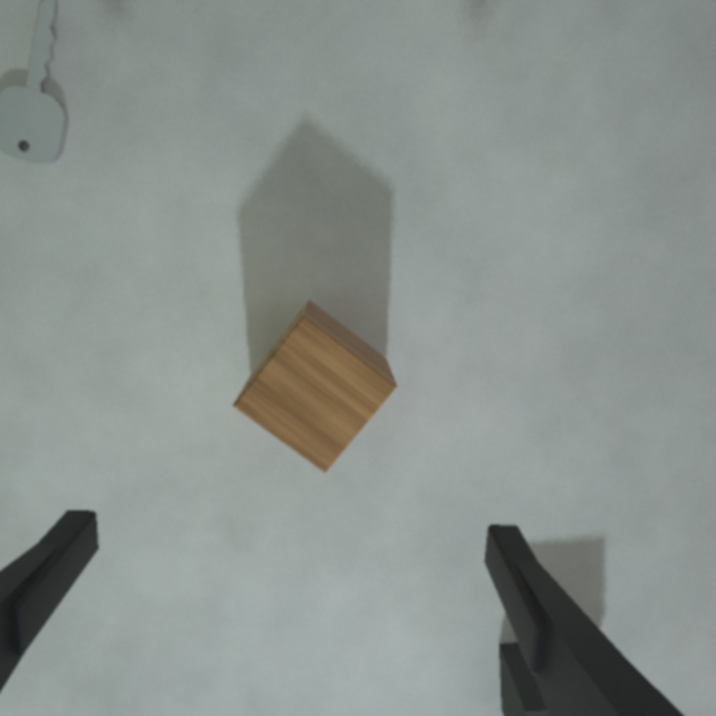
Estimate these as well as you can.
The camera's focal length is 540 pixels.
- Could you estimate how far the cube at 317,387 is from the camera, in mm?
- ~169 millimetres
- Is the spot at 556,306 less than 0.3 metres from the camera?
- yes
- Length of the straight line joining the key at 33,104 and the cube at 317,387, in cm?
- ~13.8 centimetres
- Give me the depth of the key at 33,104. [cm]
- ~17.6 centimetres
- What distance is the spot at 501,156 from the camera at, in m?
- ~0.191 metres
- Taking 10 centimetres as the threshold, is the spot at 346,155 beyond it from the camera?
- yes
